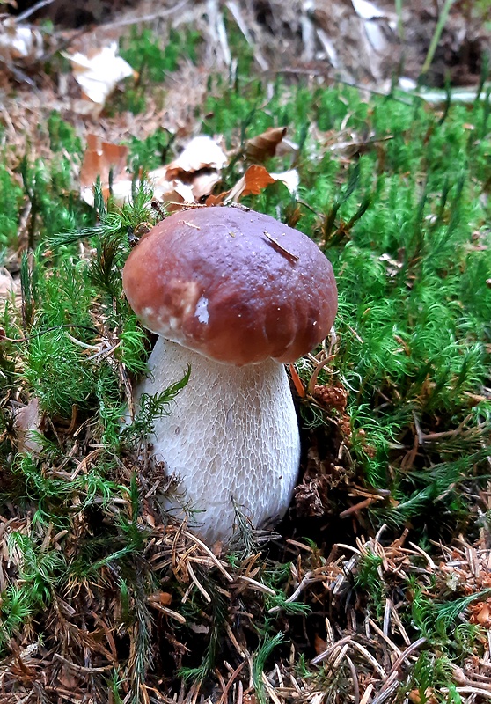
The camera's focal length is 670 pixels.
How broad is the mushroom at (229, 355)? Tell me briefly.
Around 6.6 cm across.
What's nearer the camera in this picture, the dried leaf at (99, 73) or the orange fallen leaf at (102, 166)? Tell me briefly.
The orange fallen leaf is the nearer one.
Looking at the orange fallen leaf at (102, 166), how wide is it? Tell me briefly.
About 3.6 cm.
How wide do my fingers need to spread to hold the mushroom stem base? Tell me briefly.
I'd estimate 5.8 cm.
The dried leaf at (99, 73) width? Tell me briefly.
Looks like 3.7 cm.
